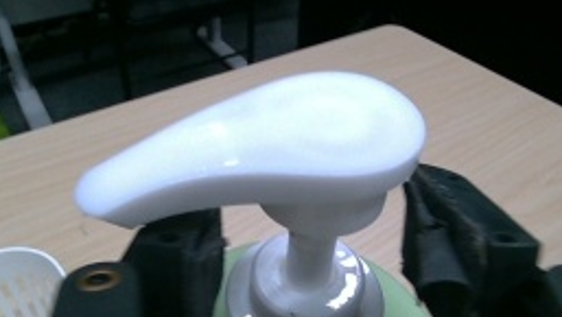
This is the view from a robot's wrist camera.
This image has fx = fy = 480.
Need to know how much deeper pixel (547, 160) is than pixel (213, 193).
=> approx. 39.9 centimeters
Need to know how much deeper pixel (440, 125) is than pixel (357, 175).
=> approx. 43.9 centimeters
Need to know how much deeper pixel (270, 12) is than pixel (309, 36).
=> approx. 70.3 centimeters
